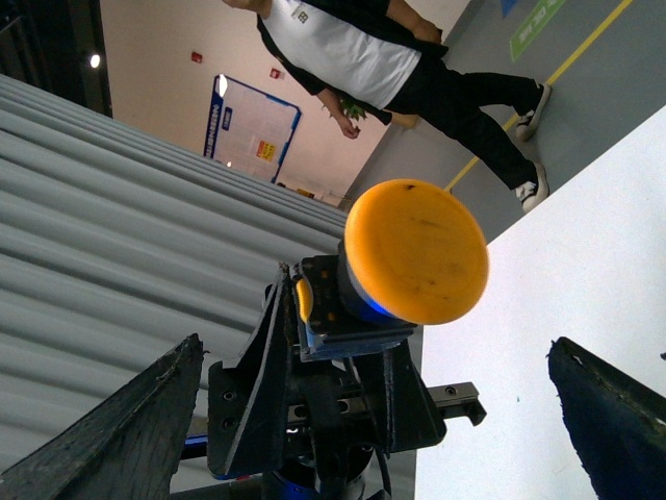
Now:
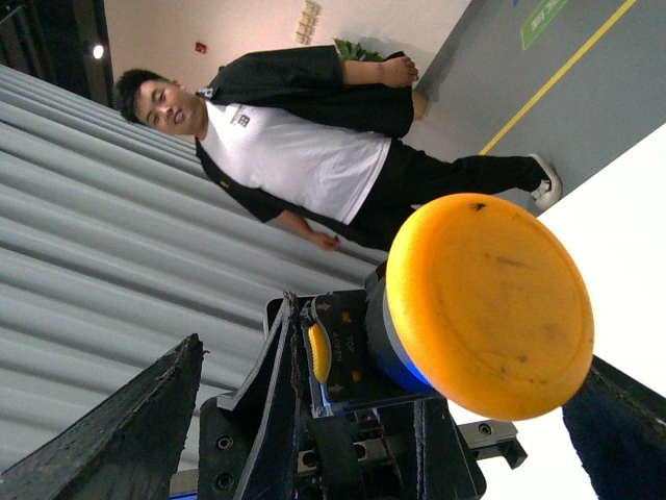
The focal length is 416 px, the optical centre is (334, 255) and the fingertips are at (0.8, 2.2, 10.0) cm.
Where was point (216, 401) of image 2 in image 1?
[222, 364]
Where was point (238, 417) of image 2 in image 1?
[241, 375]
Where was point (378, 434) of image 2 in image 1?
[358, 394]
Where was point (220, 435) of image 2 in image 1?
[225, 390]
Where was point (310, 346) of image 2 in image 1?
[298, 297]
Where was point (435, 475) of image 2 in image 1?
[402, 417]
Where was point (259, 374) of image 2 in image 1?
[258, 333]
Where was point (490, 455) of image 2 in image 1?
[455, 414]
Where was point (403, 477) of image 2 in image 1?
[378, 425]
